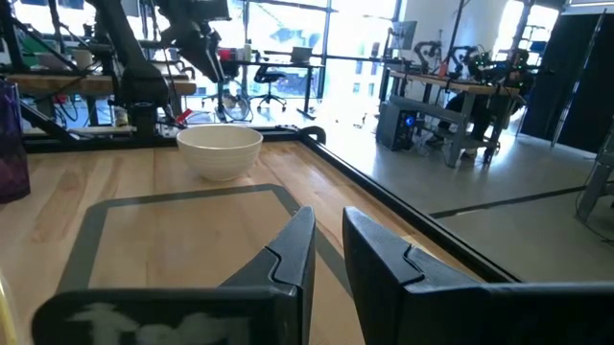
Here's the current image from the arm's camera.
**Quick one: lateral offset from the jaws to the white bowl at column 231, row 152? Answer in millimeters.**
Left 133 mm.

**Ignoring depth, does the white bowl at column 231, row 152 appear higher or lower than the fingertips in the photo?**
Higher.

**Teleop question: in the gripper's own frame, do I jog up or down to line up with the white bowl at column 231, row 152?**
Down.

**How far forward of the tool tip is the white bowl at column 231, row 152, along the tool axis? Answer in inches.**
15.6 in.

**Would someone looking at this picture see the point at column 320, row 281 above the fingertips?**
No.

